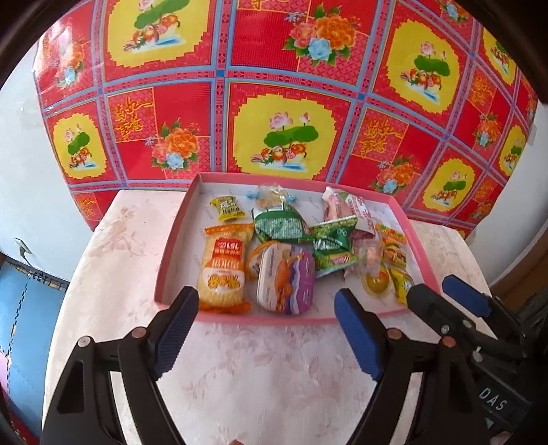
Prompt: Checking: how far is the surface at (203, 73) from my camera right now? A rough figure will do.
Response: ~0.16 meters

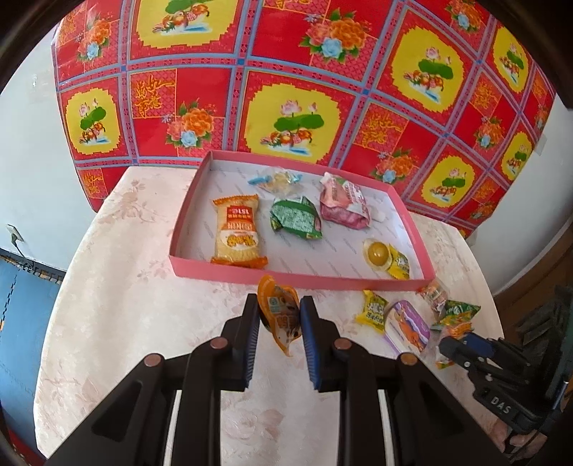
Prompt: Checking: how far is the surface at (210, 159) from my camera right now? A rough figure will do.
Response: ~0.27 meters

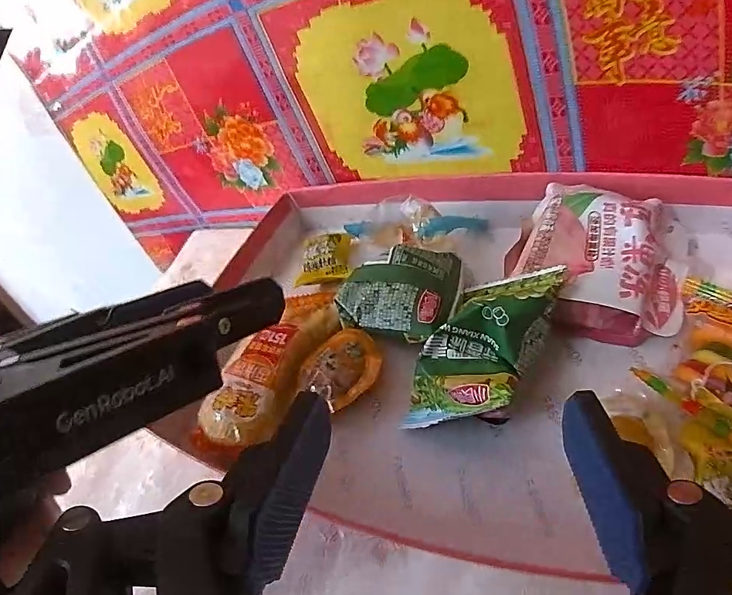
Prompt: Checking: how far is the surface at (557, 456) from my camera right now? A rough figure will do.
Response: ~0.16 meters

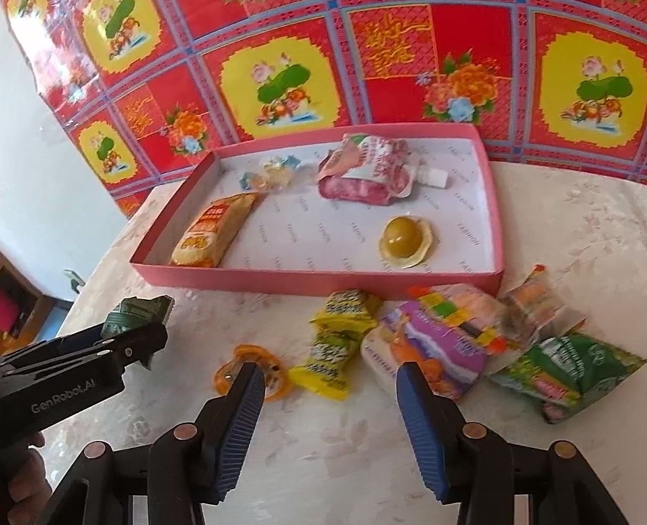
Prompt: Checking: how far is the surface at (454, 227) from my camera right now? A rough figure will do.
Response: ~0.22 meters

